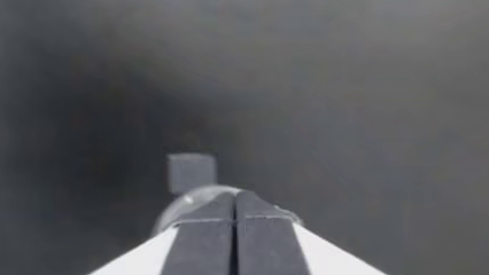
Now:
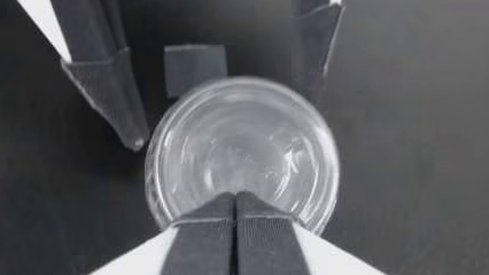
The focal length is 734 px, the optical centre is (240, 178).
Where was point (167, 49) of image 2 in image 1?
[171, 157]
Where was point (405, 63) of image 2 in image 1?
[343, 171]
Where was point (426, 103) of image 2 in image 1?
[358, 200]
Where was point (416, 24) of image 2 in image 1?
[352, 142]
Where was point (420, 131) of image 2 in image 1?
[353, 220]
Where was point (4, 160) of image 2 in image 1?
[49, 237]
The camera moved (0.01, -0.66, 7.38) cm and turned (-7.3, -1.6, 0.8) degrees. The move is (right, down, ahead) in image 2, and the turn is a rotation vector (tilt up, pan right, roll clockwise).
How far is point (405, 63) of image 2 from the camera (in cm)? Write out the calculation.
Match in image 1: (343, 171)
Lens distortion: small
Without the rotation = (343, 171) rotated by (7.3, 1.6, -0.8) degrees = (364, 75)
Parallax in x = 364 - 405 = -41 px
Pixels from centre = 364 - 240 = 124 px
Depth = (focal length * move right - pixels from centre * move ahead) / parallax = (734 * 0.01 - 124 * 7.38) / (-41) = (7.34 - 915.12) / (-41) = -907.78 / (-41) = 22.1 cm
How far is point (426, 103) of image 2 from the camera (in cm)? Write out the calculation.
Match in image 1: (358, 200)
Lens distortion: small
Without the rotation = (358, 200) rotated by (7.3, 1.6, -0.8) degrees = (379, 104)
Parallax in x = 379 - 426 = -47 px
Pixels from centre = 379 - 240 = 139 px
Depth = (focal length * move right - pixels from centre * move ahead) / parallax = (734 * 0.01 - 139 * 7.38) / (-47) = (7.34 - 1025.82) / (-47) = -1018.48 / (-47) = 21.7 cm
